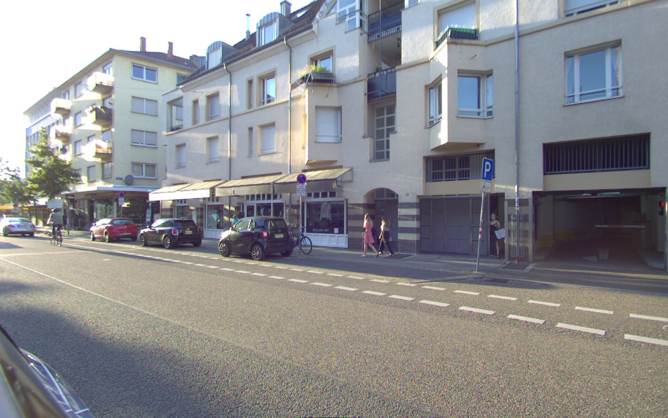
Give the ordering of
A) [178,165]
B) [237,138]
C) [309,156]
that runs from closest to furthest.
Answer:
[309,156], [237,138], [178,165]

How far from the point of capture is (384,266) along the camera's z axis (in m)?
11.1

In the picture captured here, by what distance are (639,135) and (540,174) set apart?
2.58 m

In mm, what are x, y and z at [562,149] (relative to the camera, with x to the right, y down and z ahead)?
(8169, -1981, 12129)

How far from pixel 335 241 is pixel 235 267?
6.66m

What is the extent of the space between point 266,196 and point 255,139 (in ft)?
10.7

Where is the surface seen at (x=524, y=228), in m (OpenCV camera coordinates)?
(6.36, 0.65, 11.31)

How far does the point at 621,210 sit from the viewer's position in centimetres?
2747

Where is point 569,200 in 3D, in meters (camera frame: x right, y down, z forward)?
(12.77, -0.40, 18.42)

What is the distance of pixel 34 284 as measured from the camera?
290 inches

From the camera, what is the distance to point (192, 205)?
23.8 m

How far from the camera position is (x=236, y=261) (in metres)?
12.5

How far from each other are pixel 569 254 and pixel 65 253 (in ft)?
64.7

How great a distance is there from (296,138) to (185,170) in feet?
35.3

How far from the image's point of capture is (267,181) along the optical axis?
1765cm

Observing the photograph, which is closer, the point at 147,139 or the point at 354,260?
the point at 354,260

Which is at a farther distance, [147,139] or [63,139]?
[63,139]

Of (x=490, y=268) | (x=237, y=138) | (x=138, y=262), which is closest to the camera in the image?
(x=490, y=268)

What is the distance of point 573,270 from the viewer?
9.87 m

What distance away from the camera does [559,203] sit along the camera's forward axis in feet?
60.5

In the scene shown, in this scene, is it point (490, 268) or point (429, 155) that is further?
point (429, 155)

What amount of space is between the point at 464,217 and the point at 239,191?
11194 mm

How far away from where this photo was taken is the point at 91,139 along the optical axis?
3616 cm
